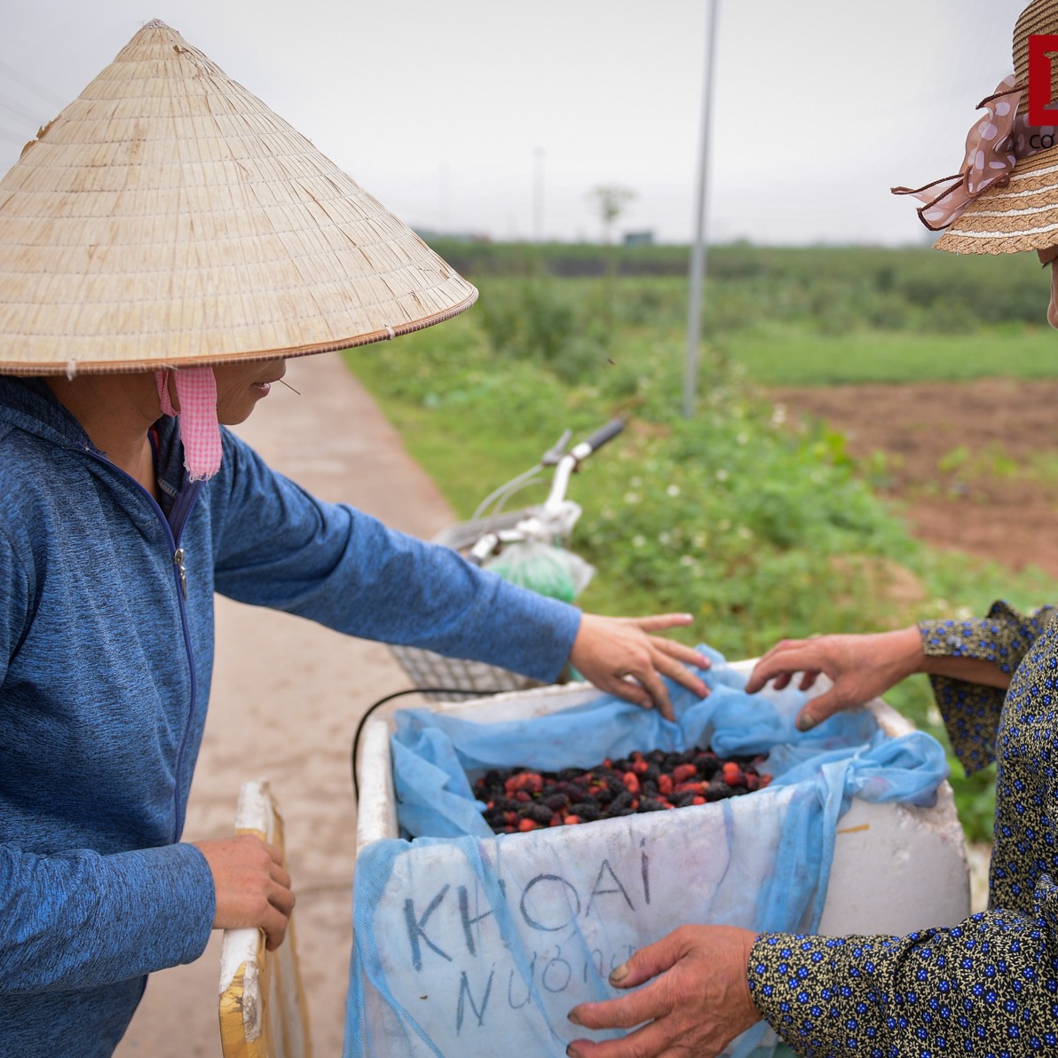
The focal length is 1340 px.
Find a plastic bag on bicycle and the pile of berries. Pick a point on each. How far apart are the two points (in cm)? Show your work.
Plastic bag on bicycle: at (542, 569), depth: about 140.2 cm
Pile of berries: at (611, 788), depth: about 111.3 cm
Gap in the image plane: about 18.5 cm
Depth gap = 140.2 - 111.3 = 28.9 cm
Total distance = sqrt(gap in the image plane^2 + depth gap^2) = sqrt(18.5^2 + 28.9^2) = 34.3 cm
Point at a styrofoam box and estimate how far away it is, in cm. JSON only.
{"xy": [864, 858], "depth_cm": 101.4}
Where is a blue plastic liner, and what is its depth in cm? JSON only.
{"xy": [641, 728], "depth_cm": 119.4}
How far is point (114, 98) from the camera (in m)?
0.824
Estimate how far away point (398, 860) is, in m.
0.917
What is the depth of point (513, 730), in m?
1.160
